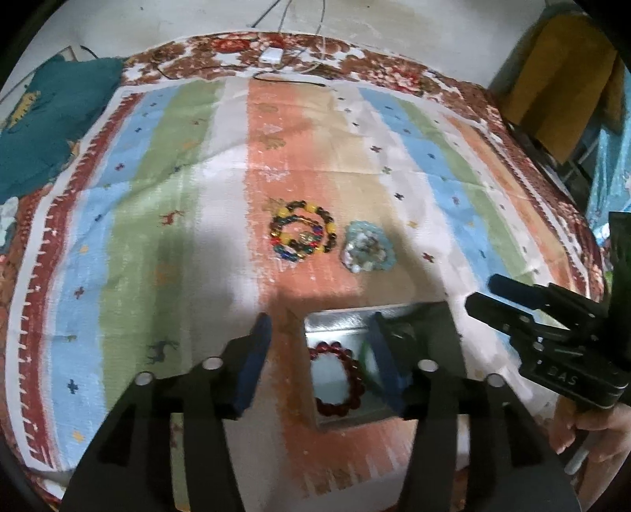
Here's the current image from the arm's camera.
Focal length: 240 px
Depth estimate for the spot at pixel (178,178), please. 27.4 cm.
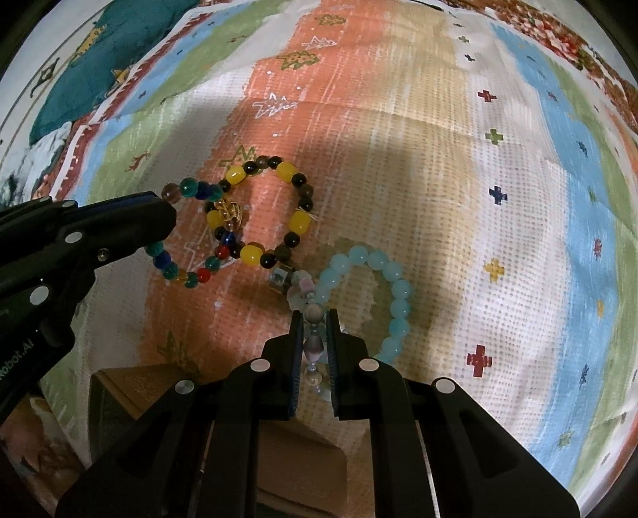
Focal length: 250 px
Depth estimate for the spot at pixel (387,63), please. 17.7 cm.
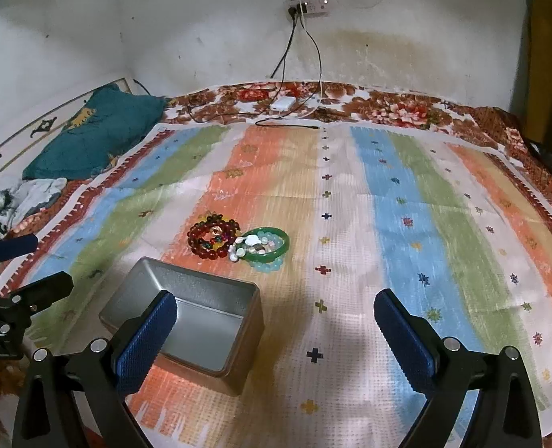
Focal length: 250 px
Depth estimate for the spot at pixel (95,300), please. 25.8 cm.
